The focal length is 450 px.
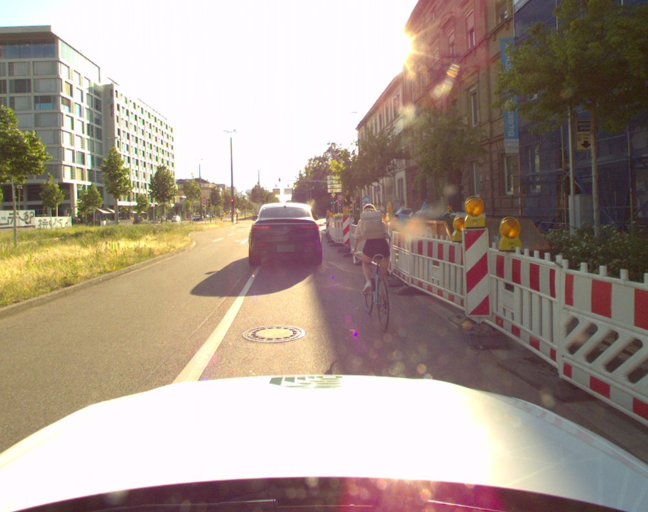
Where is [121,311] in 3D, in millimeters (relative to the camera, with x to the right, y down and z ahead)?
(-3100, 822, 6803)

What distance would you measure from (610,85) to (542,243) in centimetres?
313

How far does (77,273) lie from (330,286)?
5661mm

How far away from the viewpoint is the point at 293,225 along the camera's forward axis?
1135 cm

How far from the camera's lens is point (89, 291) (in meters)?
8.57

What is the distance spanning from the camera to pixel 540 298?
4332 mm

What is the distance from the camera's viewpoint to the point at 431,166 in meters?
17.3

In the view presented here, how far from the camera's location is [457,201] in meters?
27.3

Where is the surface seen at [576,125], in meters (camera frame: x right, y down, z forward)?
(5.79, -3.00, 10.43)

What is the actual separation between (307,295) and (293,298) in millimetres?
308

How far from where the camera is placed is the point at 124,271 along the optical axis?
35.6ft

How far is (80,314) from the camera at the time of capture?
261 inches

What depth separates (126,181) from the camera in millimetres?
26456

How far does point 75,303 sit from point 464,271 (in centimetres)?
616

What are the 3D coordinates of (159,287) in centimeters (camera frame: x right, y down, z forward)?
(-333, 60, 898)

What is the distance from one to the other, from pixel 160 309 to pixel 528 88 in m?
8.12

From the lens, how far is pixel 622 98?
845 centimetres

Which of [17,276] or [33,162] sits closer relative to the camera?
[17,276]

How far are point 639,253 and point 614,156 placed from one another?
496 centimetres

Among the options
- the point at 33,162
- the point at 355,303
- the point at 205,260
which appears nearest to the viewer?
the point at 355,303

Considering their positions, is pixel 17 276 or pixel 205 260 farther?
pixel 205 260

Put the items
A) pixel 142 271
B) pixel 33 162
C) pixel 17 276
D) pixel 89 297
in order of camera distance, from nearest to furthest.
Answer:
pixel 89 297 → pixel 17 276 → pixel 142 271 → pixel 33 162
